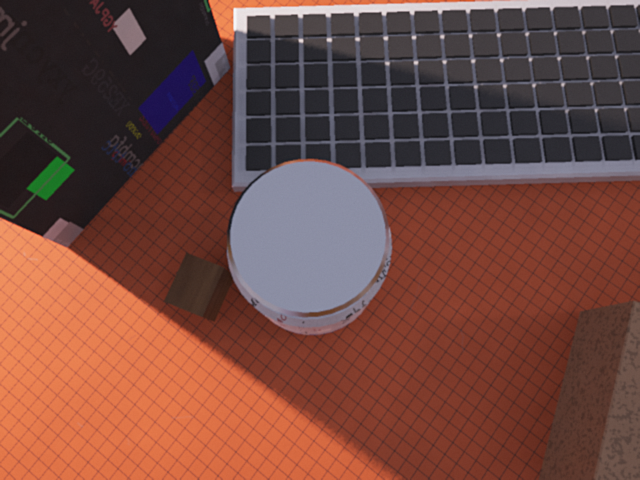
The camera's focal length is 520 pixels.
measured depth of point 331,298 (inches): 9.1
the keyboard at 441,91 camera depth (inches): 13.4
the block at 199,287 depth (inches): 11.6
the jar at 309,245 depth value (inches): 9.3
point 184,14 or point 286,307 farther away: point 184,14
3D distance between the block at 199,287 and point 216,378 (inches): 2.4
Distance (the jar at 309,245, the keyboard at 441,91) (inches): 6.5
